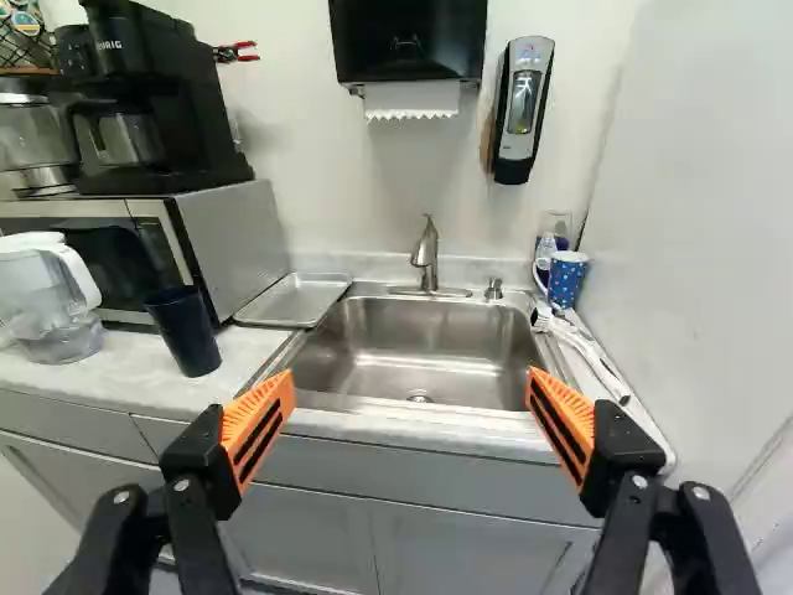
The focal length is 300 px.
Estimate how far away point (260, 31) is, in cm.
74.6
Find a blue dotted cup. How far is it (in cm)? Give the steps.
Pixel: (568, 265)
Endpoints: (561, 308), (571, 250)
Size in pixels = sqrt((571 - 561)^2 + (308 - 250)^2) = 59 px
True size ≈ 15.4 cm
Distance from the camera = focal length * true size / size in pixels = 300 * 15.4 / 59 = 78.3 cm
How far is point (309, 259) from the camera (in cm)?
101.5
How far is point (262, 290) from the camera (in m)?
0.866
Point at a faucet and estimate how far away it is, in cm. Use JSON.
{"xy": [425, 251], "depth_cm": 67.5}
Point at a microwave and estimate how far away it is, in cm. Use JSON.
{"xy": [216, 241], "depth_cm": 68.2}
